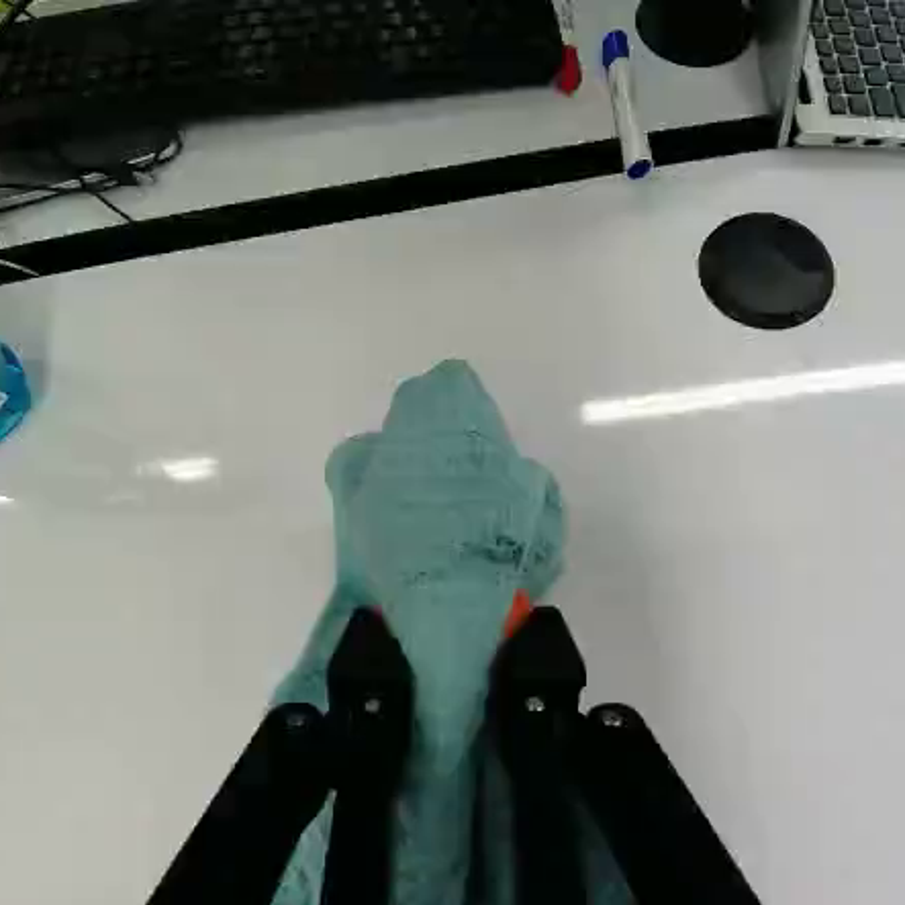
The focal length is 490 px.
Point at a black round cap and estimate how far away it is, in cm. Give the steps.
Location: (767, 270)
Edges: (699, 271), (834, 271)
Apparent size = 834 - 699 = 135 px
Actual size ≈ 9.2 cm
Distance from the camera = focal length · actual size / apparent size = 490 · 9.2 / 135 = 33.4 cm
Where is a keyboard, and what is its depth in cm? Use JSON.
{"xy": [266, 56], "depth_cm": 34.6}
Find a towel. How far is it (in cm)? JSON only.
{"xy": [444, 503], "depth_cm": 14.2}
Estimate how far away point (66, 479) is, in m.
0.329
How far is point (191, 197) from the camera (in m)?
0.363
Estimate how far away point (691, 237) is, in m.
0.342
